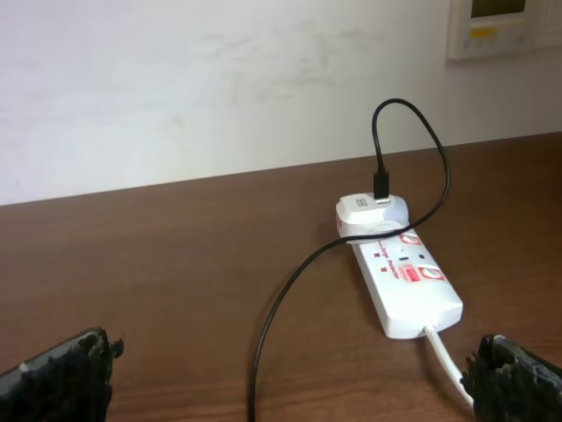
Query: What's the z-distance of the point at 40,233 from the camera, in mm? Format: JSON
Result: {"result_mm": 531}
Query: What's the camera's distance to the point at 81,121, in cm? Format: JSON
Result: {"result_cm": 57.1}
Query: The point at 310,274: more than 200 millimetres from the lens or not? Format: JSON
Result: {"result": true}
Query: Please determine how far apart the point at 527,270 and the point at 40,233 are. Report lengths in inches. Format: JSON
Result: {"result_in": 23.4}
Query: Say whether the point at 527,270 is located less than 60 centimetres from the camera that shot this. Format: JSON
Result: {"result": true}
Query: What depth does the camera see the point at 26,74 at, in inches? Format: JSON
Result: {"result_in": 21.1}
